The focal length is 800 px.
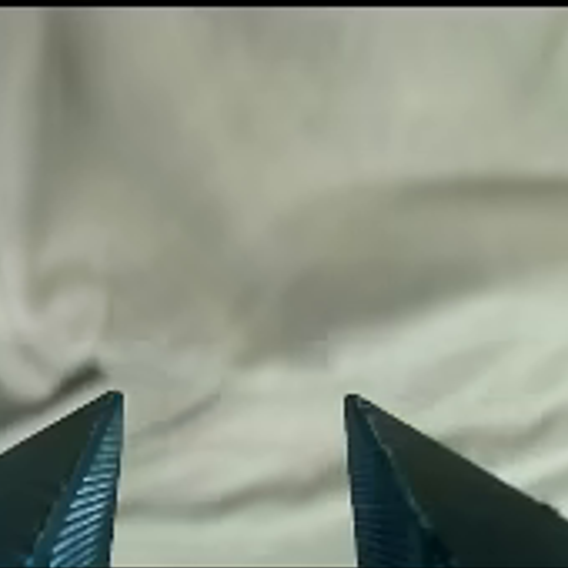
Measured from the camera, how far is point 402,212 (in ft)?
0.690

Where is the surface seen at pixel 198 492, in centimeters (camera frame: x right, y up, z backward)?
(-2.7, -6.7, -25.7)

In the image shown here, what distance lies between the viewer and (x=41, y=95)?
0.166 m

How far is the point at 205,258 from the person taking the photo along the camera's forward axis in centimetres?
20.2

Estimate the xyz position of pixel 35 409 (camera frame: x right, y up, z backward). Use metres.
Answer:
(-0.068, -0.034, -0.217)

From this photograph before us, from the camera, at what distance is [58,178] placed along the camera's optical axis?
7.02 inches

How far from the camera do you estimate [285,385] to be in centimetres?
23.8

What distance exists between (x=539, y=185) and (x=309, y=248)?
6.4 centimetres

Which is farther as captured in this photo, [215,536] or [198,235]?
[215,536]

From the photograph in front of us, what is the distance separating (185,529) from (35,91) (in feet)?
0.526

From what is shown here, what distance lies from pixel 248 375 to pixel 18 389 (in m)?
0.064

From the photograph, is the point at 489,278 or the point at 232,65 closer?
the point at 232,65

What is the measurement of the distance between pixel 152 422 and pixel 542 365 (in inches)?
5.00

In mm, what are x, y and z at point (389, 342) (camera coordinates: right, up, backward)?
(31, -17, -238)

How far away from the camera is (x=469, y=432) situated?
10.80 inches

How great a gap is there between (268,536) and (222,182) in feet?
0.476

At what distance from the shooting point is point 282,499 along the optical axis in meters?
0.270

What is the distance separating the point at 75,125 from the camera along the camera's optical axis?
17.2 centimetres

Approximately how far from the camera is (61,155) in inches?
6.90

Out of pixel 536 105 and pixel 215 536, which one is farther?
pixel 215 536

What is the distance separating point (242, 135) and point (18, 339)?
7.7cm
